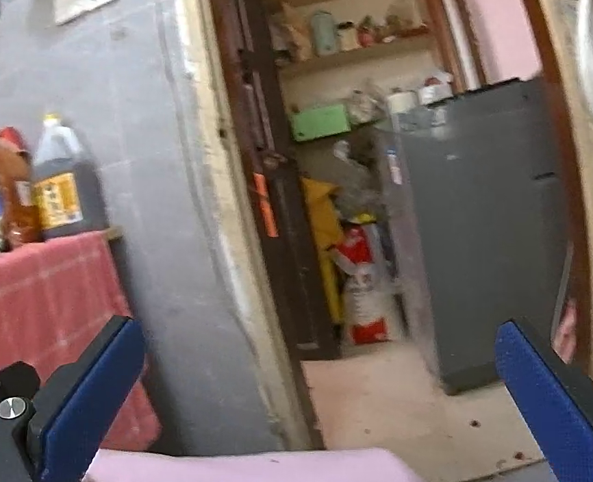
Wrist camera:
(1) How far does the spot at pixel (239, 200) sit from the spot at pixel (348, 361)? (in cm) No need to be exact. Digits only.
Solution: 103
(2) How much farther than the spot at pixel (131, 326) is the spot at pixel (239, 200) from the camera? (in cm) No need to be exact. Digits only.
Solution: 67
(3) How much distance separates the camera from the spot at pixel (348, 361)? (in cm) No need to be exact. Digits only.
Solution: 160
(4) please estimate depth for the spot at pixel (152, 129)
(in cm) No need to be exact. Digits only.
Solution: 75
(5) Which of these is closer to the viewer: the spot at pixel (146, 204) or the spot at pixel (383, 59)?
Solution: spot at pixel (146, 204)
